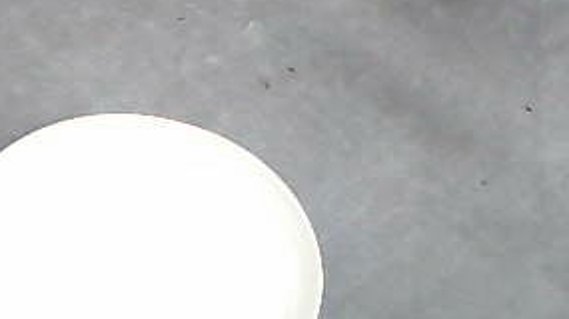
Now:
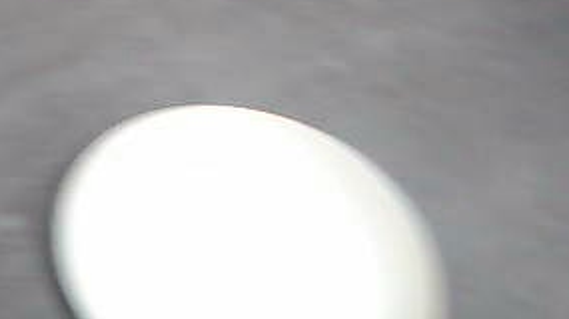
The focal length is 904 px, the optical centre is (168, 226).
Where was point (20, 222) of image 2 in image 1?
out of view
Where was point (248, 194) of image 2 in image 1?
[137, 197]
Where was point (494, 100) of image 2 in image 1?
[369, 79]
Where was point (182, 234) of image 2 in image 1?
[76, 244]
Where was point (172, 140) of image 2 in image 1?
[58, 153]
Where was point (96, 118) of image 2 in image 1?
out of view
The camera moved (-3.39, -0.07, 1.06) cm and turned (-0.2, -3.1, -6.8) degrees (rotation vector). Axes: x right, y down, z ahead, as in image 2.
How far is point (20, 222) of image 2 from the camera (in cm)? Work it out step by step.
In image 1: out of view, so can't triangulate
Depth ≈ 51.3 cm
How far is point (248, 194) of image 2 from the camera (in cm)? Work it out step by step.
In image 1: (137, 197)
Lens distortion: small
Without the rotation = (137, 197) rotated by (0.2, 3.1, 6.8) degrees = (190, 193)
Parallax in x = 190 - 248 = -58 px
Pixels from centre = 190 - 168 = 22 px
Depth = (focal length · move right - pixels from centre · move ahead) / parallax = (904 · (-3.39) - 22 · 1.06) / (-58) = (-3064.56 - 23.32) / (-58) = -3087.88 / (-58) = 53.2 cm
